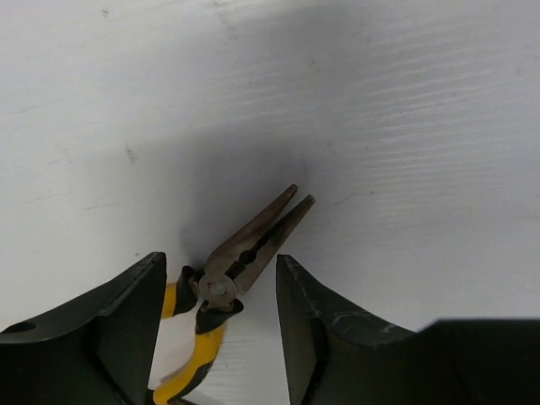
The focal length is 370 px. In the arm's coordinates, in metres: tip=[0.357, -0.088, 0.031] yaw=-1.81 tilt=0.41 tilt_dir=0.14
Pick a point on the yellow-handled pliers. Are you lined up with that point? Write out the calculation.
Yellow-handled pliers: at (234, 266)
Spot straight below the gripper: (223, 249)
Gap right in the picture ≈ 0.004 m
Gap up in the picture ≈ -0.009 m
Picture right, in the arm's axes = (cos(yaw), sin(yaw)) = (cos(-1.81), sin(-1.81)) = (-0.237, -0.972)
Picture up, in the arm's axes = (-sin(yaw), cos(yaw)) = (0.972, -0.237)
Move = gap right × picture right + gap up × picture up = 0.004 × (-0.237, -0.972) + (-0.009) × (0.972, -0.237) = (-0.010, -0.002) m
New position = tip + move = (0.357, -0.088) + (-0.010, -0.002) = (0.347, -0.090) m
Length of the move = √((-0.010)² + (-0.002)²) = 0.010 m
Lined up (within 0.02 m)? 0.010 < 0.02, so yes
